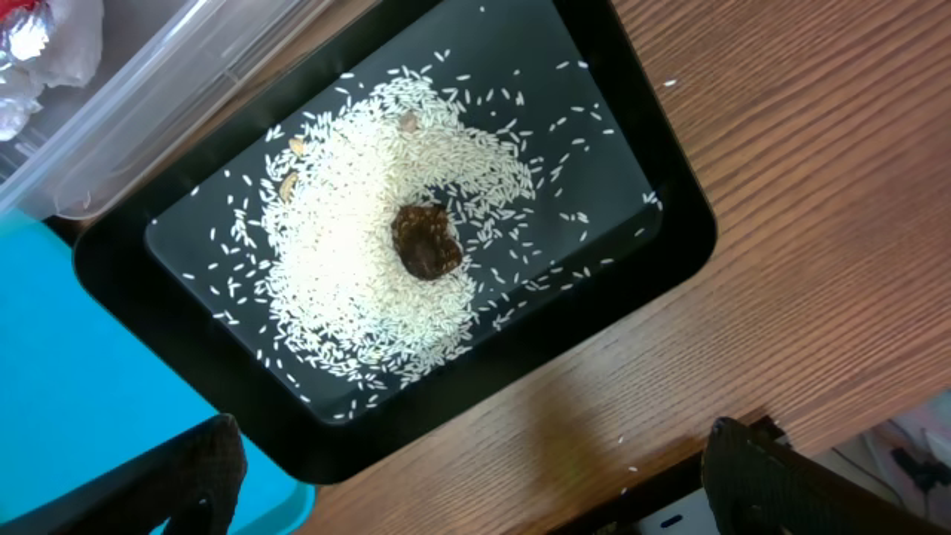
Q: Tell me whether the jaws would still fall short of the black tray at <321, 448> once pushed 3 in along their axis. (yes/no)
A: yes
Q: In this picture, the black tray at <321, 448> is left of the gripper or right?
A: Left!
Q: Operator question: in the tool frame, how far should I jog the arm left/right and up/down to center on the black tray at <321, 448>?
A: Left 3.7 in, down 6.2 in
